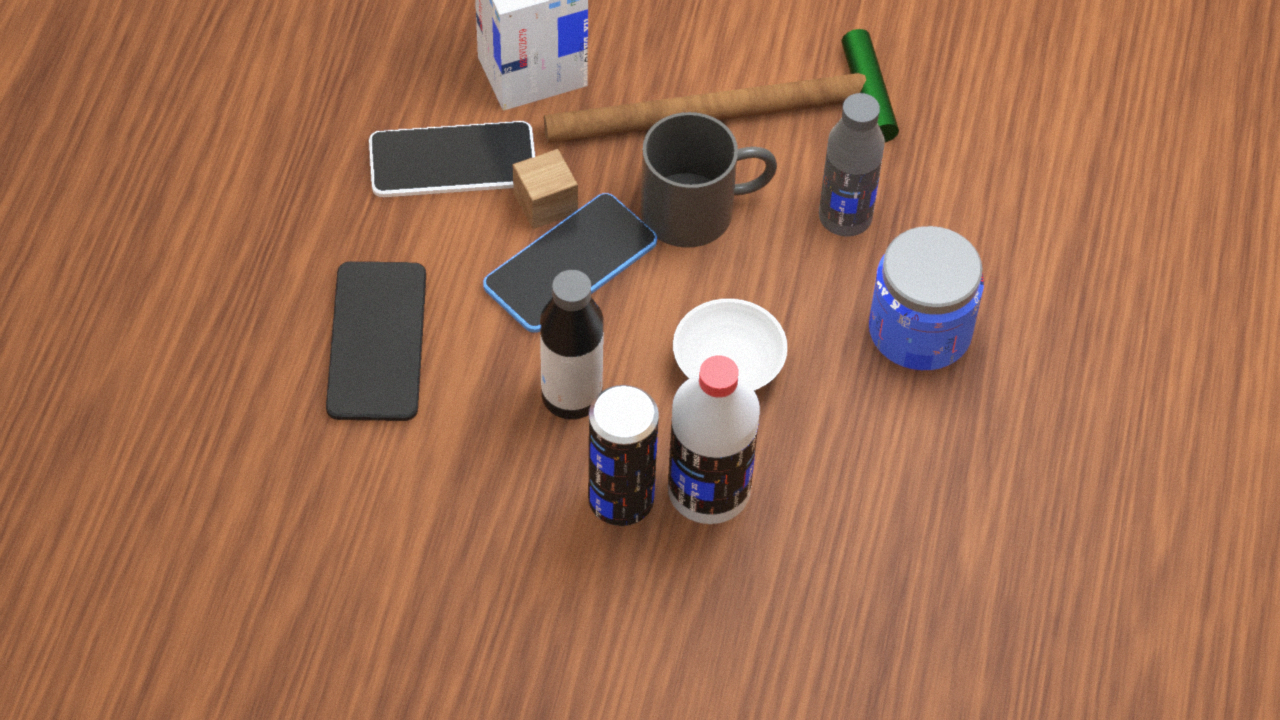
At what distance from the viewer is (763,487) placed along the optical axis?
6.991 feet

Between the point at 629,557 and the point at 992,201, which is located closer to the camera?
the point at 629,557

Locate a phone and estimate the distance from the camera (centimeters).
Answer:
[570, 245], 224.9 centimeters

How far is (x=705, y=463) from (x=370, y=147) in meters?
0.473

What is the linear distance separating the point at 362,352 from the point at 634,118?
32.8cm

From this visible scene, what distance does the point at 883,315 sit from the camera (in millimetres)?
2160

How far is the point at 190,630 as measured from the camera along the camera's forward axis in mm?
2049

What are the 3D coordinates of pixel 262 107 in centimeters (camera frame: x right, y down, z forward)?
(-33.4, -22.3, 233.4)

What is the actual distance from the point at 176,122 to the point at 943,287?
698 mm

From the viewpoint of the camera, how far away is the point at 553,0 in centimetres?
224.1

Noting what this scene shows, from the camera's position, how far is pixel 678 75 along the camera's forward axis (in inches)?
93.09

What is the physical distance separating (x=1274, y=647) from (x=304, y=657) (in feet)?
2.477

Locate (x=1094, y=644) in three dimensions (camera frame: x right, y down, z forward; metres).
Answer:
(0.355, 0.222, 2.059)

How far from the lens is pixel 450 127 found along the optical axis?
7.598 feet

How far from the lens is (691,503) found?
209.2 centimetres

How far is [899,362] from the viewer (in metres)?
2.189
